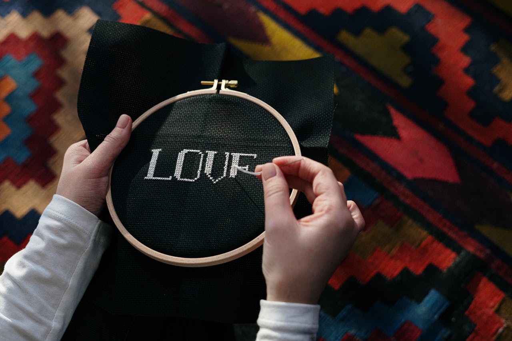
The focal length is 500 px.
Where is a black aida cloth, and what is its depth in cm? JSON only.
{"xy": [201, 200], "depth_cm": 49.6}
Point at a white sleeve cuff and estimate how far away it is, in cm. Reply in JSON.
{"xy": [288, 321], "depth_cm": 41.6}
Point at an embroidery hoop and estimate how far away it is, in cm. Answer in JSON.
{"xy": [234, 251], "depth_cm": 47.7}
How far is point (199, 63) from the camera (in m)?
0.575
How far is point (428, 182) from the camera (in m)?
0.702
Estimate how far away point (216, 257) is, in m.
0.478
